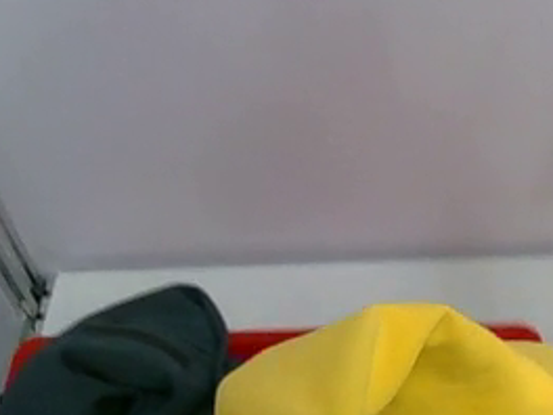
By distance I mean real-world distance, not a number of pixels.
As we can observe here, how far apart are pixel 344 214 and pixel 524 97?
7.82 inches

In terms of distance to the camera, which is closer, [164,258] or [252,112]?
[252,112]

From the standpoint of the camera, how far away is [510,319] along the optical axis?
28.83 inches

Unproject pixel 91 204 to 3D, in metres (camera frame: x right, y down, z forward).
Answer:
(-0.173, -0.002, 0.779)

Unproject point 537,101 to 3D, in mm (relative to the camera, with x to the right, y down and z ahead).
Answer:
(209, -85, 658)

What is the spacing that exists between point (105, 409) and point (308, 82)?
304 mm

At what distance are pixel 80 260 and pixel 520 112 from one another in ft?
1.49

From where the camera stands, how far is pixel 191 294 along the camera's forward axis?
0.60 meters

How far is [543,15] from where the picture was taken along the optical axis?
0.60m

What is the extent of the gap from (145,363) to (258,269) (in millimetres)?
321

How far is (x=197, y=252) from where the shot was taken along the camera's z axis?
82.0 centimetres

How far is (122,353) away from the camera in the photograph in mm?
497

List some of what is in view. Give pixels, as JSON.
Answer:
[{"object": "red bin", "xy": [244, 344]}]

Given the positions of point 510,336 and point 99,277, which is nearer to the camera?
point 510,336

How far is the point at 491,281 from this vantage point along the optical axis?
2.505 feet

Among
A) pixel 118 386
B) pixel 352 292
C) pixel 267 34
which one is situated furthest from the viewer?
pixel 352 292

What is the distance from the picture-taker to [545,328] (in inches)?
28.37

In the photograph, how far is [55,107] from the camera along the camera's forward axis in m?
0.70
